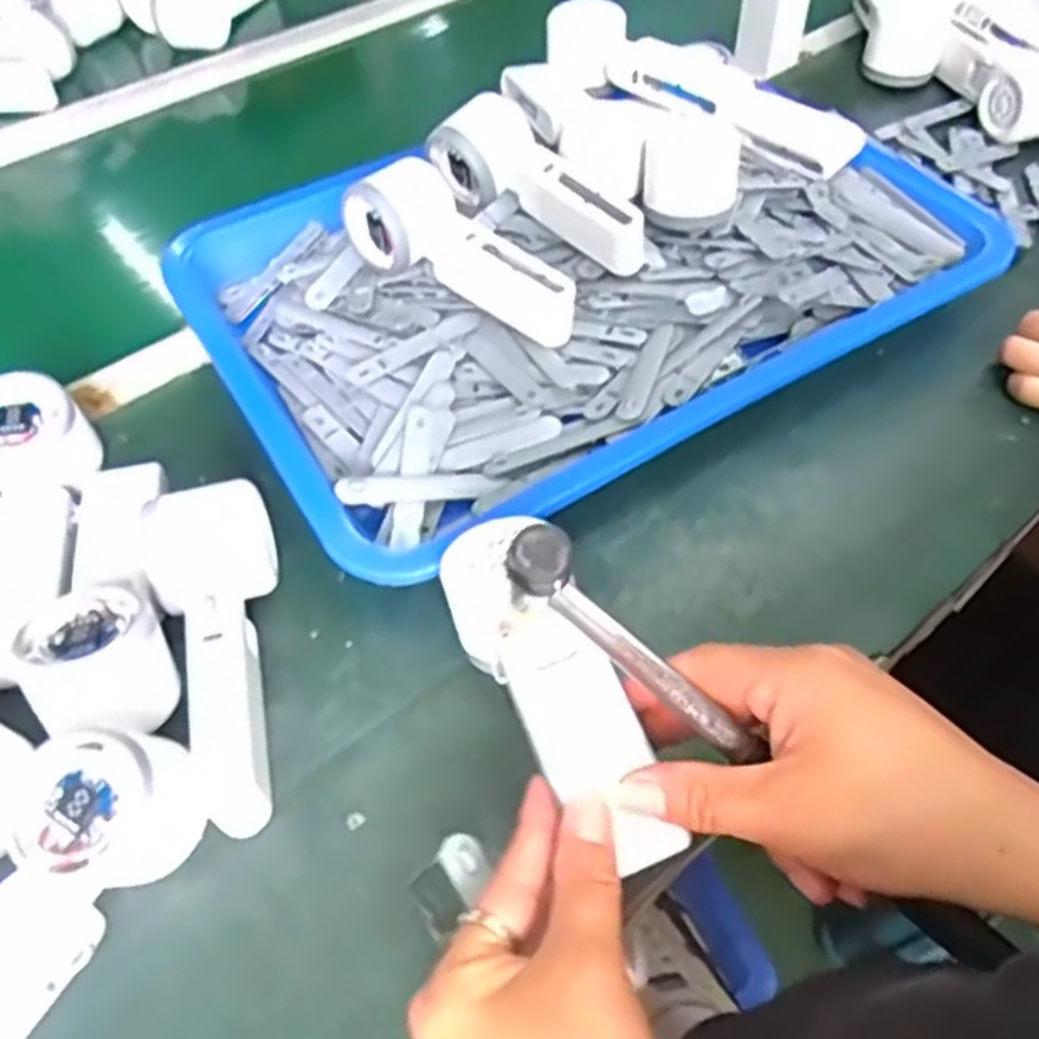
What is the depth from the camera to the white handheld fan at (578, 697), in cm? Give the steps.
Edge pixels: (477, 524), (643, 870)
Real size parallel to the image plane ≈ 16.0 cm
Size in pixels = √((643 − 477)² + (870 − 524)²) = 384 px
Focal length ≈ 880 px
Depth = focal length × real size ÷ size in pixels = 880 × 16.0 ÷ 384 = 36.7 cm
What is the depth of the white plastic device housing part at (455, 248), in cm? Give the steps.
Edge pixels: (358, 181), (561, 346)
Real size parallel to the image plane ≈ 16.0 cm
Size in pixels = √((561 − 358)² + (346 − 181)²) = 262 px
Depth = focal length × real size ÷ size in pixels = 880 × 16.0 ÷ 262 = 53.7 cm
